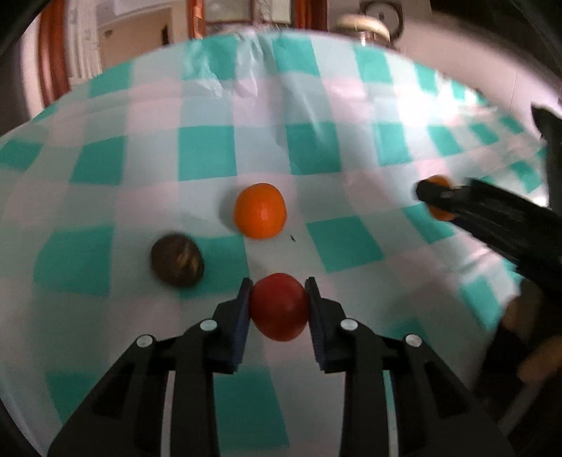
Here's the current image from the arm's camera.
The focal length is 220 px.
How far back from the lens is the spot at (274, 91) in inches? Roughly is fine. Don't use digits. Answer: eight inches
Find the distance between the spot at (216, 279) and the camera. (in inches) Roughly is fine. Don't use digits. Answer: six inches
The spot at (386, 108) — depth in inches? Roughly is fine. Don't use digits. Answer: nine inches
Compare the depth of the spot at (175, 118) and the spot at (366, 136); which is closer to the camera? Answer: the spot at (175, 118)
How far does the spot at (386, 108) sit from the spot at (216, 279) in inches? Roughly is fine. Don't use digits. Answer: eleven inches
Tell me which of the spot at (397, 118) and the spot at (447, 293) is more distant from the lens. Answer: the spot at (397, 118)
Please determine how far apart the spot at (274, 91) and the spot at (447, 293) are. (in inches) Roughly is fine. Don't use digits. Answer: ten inches
